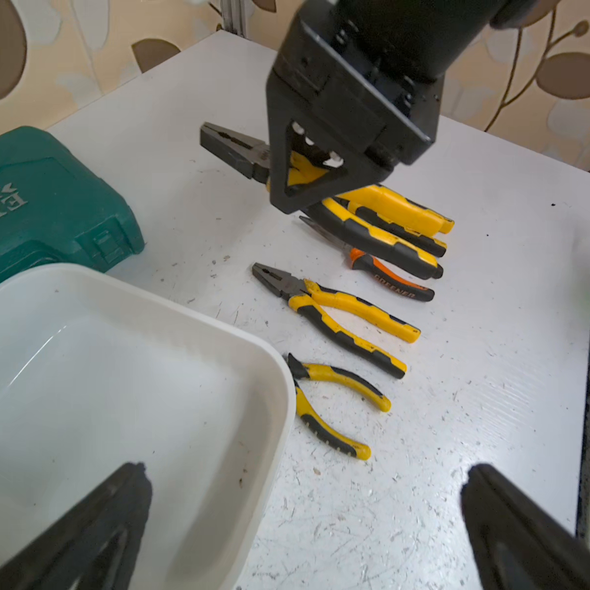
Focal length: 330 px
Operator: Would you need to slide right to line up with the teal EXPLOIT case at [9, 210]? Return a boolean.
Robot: false
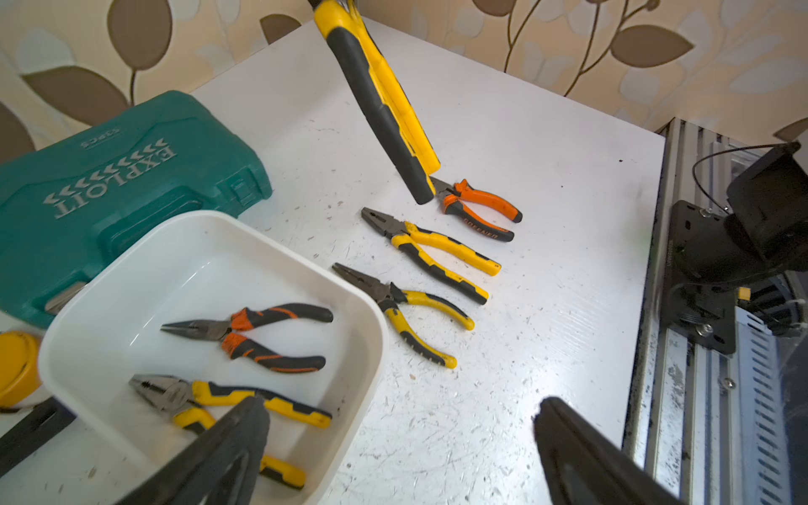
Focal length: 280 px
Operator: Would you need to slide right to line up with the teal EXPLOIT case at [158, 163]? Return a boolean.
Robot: false
